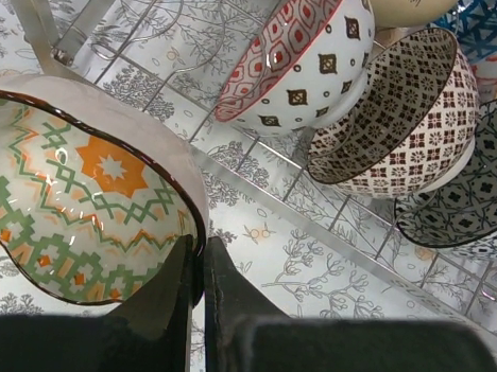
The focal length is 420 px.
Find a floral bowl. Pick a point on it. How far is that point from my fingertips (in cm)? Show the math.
Where the fingertips would meet: pixel (200, 247), depth ≈ 14.9 cm
Floral bowl: pixel (433, 119), depth ≈ 20.4 cm
Ahead = object depth − fingertip depth = 20.4 − 14.9 = 5.5 cm
Right of the fingertips ≈ 11.5 cm
Down from the fingertips ≈ -5.7 cm
Distance = √(ahead² + right² + down²) = √(5.5² + 11.5² + (-5.7)²) = 14.0 cm
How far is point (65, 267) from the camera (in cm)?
17.2
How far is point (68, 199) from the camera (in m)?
0.17
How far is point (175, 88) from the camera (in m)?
0.34
